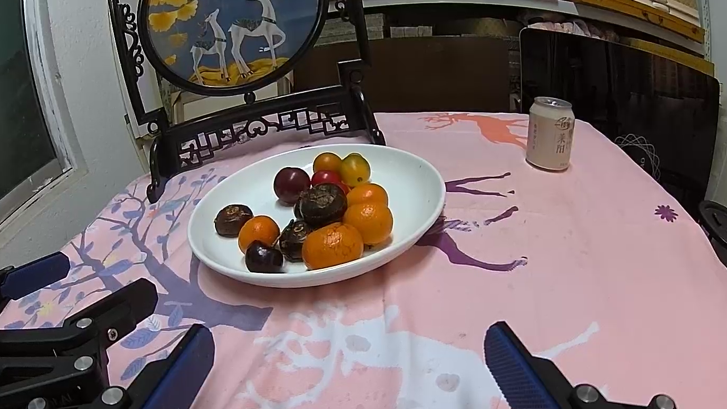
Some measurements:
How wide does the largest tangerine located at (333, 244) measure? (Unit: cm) Approximately 3cm.
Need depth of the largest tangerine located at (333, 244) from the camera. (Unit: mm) Approximately 228mm.
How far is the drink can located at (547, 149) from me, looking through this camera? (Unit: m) Approximately 0.35m.
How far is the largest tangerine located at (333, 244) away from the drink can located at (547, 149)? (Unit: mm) Approximately 314mm.
